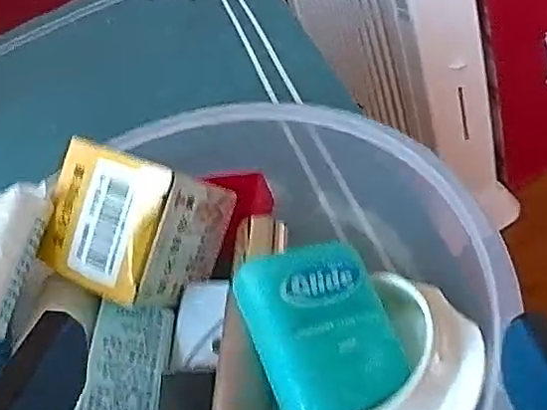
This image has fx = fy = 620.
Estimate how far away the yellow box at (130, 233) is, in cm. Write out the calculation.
Actual span ≈ 4.4 cm
Opposite edges: (107, 298), (156, 165)
Span in pixels = sqrt((156 - 107)^2 + (298 - 165)^2) = 142 px
Depth = focal length * actual span / span in pixels = 620 * 4.4 / 142 = 19.2 cm
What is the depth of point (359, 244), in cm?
24.6
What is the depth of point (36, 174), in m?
0.358
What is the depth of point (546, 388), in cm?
8.7
